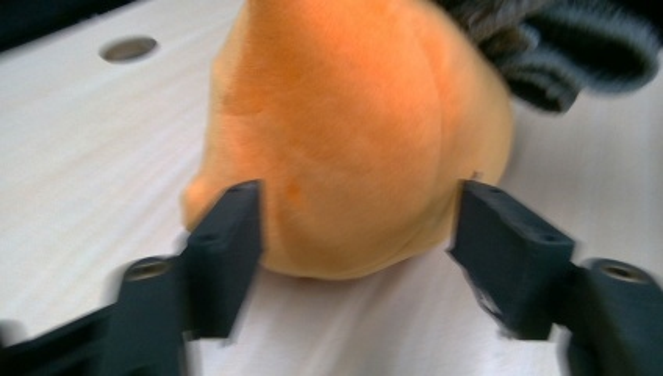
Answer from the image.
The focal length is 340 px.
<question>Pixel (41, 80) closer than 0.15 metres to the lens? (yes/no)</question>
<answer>no</answer>
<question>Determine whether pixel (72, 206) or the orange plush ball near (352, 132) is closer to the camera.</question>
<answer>orange plush ball near (352, 132)</answer>
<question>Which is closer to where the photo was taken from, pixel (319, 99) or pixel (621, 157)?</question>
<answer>pixel (319, 99)</answer>
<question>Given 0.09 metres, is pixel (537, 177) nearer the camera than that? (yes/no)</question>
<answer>no</answer>
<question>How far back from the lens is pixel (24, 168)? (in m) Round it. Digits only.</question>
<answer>0.21</answer>
